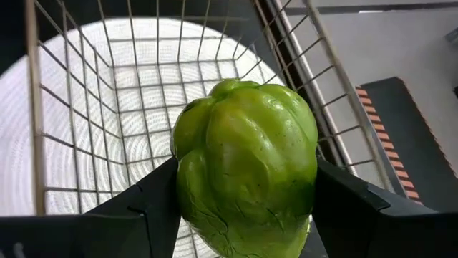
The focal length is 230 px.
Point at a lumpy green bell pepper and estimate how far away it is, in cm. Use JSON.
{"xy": [245, 166], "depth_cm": 7.6}
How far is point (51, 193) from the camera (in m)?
0.206
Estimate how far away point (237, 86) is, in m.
0.095
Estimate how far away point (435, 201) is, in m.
1.396
